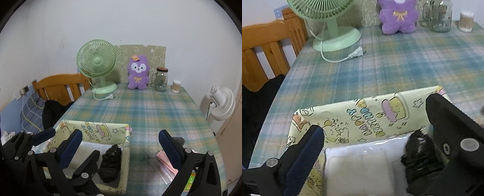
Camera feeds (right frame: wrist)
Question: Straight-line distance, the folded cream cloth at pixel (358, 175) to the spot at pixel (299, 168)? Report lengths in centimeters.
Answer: approx. 14.6 centimeters

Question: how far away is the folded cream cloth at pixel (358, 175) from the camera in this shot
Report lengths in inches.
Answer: approx. 8.3 inches

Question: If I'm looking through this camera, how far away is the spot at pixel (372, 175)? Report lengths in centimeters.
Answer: approx. 20.6 centimeters

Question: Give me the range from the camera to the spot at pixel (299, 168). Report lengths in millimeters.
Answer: approx. 83 millimeters

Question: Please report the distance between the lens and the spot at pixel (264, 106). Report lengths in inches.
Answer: approx. 28.3 inches

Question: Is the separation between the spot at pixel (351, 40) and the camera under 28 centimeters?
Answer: nope

